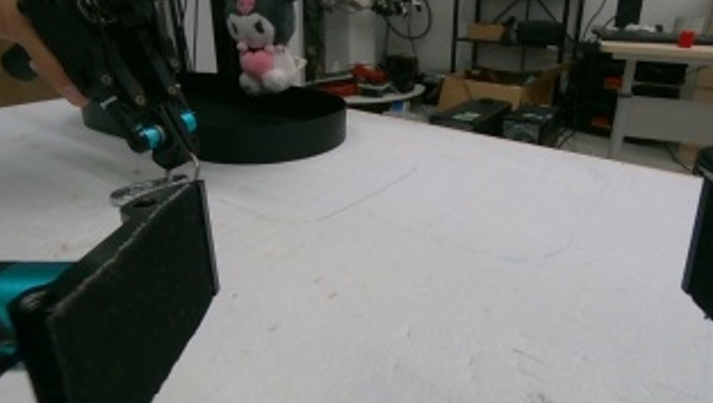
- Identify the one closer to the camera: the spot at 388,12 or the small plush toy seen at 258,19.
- The small plush toy seen at 258,19
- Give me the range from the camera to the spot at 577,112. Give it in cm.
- ~257.1cm
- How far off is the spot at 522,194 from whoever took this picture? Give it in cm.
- ~33.3cm
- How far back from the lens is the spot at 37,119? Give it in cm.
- ~52.4cm
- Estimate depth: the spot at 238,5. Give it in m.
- ~0.450m
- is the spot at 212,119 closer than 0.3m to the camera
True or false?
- False
